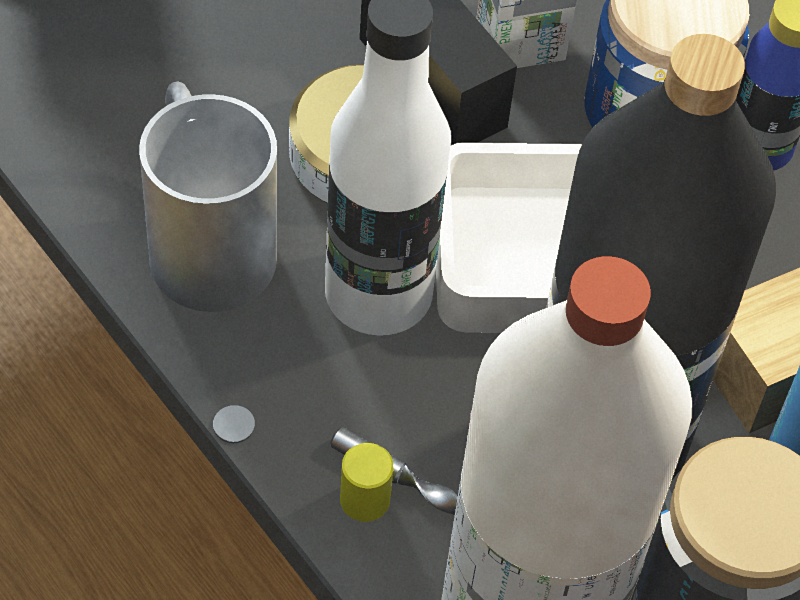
Is the mug at (210, 233) nearer than 30 inches to the camera or not? Answer: no
Depth estimate for the cylinder at (366, 482), please. [inches] Answer: 40.1
Okay, the bottle at (569, 447) versus point (297, 453): which one's closer to the camera? Answer: bottle at (569, 447)
Does point (188, 554) fall at a range of less than 50 inches from the camera? Answer: no
is point (720, 441) nearer to camera compared to point (268, 277) Answer: yes
What's the distance between the bottle at (569, 447) and the cylinder at (366, 482) in inches? Answer: 9.5
If I'm looking through this camera, how far away is point (675, 505) in inches? Answer: 35.9
Need depth of point (29, 352) from the camera. [inches] Answer: 84.3
